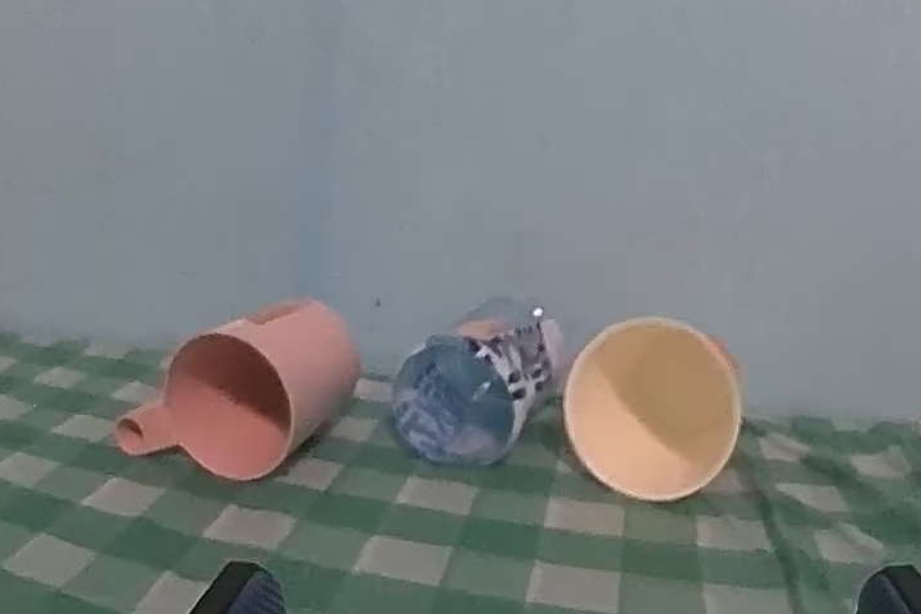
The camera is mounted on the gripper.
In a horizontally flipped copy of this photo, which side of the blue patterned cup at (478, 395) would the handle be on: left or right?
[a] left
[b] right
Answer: [b] right
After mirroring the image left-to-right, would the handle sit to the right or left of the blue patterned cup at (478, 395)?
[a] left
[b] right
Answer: [b] right
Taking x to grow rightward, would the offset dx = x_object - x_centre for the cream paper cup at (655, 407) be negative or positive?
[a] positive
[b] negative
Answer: [a] positive
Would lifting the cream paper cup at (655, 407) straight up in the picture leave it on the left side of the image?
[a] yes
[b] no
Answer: [b] no
